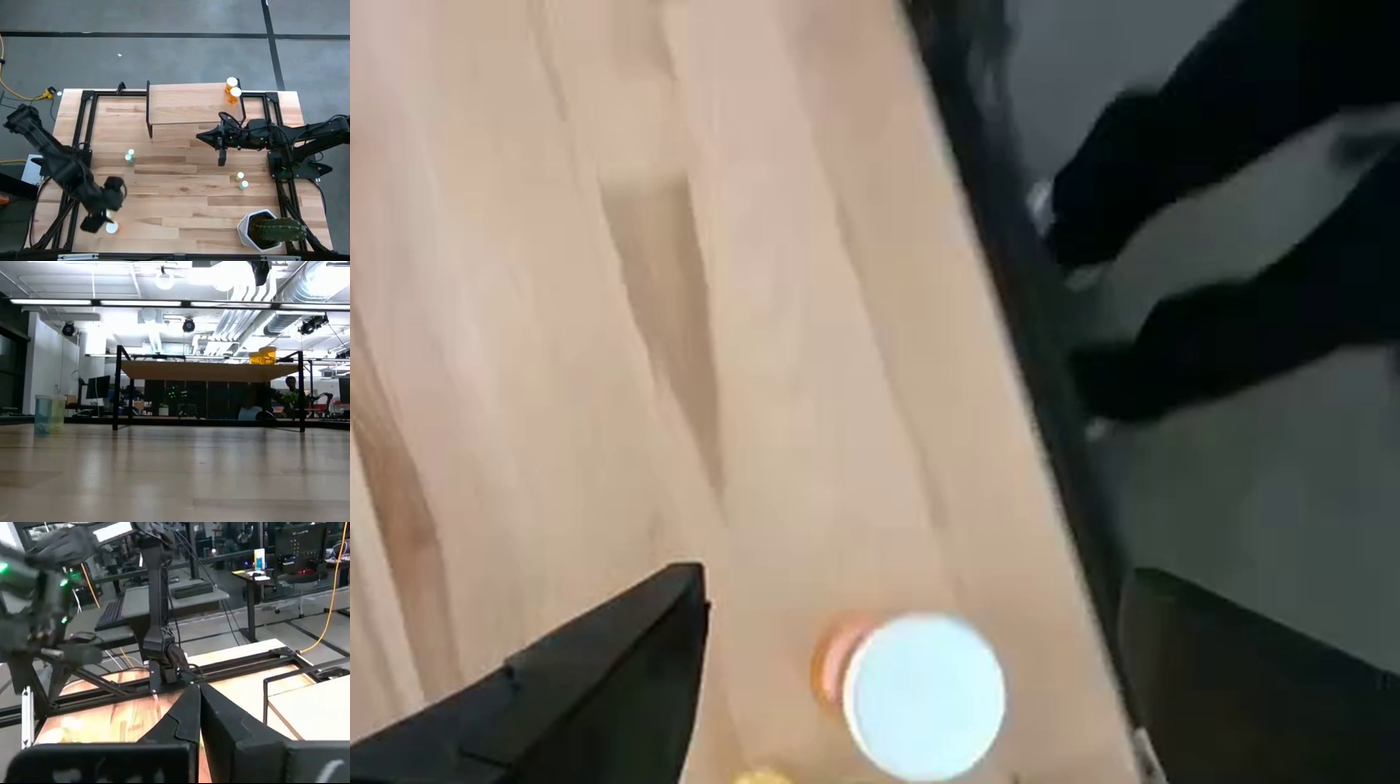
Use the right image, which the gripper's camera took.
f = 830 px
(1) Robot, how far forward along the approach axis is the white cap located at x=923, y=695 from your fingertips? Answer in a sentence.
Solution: The axial distance from the jaws to the white cap located at x=923, y=695 is 0.101 m.
